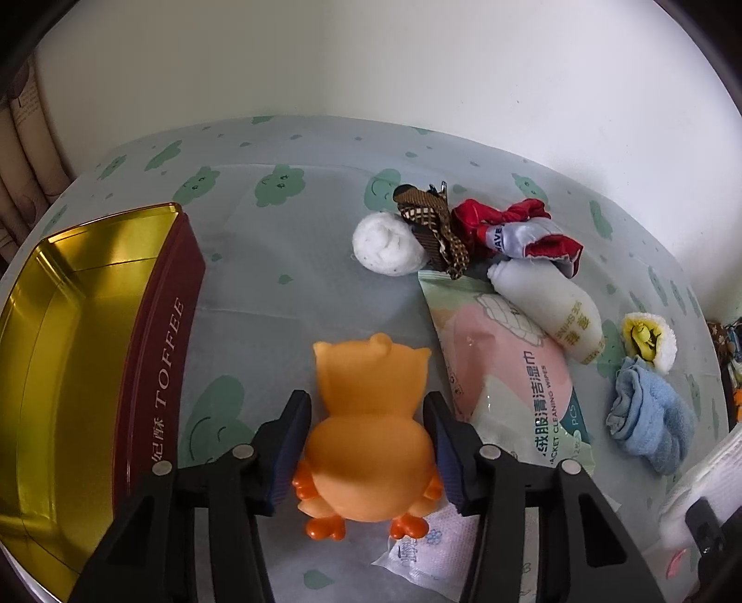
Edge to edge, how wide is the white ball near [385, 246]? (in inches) 1.4
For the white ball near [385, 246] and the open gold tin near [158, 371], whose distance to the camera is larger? white ball
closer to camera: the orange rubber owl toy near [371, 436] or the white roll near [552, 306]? orange rubber owl toy
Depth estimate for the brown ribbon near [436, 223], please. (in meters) 0.142
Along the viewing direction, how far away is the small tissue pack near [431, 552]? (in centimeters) 8.9
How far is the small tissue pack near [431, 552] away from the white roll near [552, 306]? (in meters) 0.135
